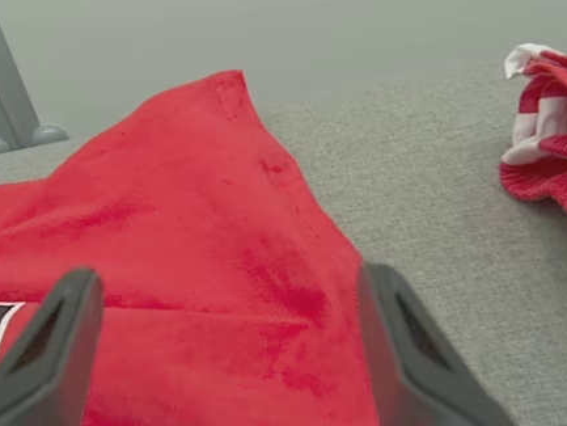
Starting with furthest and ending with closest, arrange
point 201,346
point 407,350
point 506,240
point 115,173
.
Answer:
point 115,173 > point 506,240 > point 201,346 > point 407,350

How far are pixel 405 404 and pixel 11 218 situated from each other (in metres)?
0.258

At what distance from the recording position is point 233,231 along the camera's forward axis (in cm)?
25.9

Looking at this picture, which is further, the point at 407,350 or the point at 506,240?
the point at 506,240

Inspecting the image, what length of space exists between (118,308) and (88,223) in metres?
0.078

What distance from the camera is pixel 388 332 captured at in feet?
0.304

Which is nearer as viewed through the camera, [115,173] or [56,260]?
[56,260]

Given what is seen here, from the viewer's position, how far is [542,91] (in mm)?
261

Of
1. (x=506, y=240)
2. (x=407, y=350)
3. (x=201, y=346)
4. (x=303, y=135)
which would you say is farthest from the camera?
(x=303, y=135)

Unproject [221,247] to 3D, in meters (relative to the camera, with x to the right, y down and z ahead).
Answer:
(-0.025, 0.014, 0.257)

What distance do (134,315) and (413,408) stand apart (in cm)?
14.7

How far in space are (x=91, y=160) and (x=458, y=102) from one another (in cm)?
19.2

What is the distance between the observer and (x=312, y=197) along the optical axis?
11.29 inches

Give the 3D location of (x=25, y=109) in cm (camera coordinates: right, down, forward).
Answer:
(-27.9, -11.3, 67.6)

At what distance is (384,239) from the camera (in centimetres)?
26.1

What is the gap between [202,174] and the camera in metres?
0.290

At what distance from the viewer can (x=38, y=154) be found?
0.387m

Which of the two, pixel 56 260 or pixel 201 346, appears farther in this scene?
pixel 56 260

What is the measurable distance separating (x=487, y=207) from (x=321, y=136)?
0.331ft

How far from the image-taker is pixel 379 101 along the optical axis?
36.9 centimetres

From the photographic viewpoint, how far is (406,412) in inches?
3.33

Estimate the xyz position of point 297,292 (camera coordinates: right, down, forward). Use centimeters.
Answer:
(0.5, 2.8, 22.8)

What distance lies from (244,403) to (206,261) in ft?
0.253
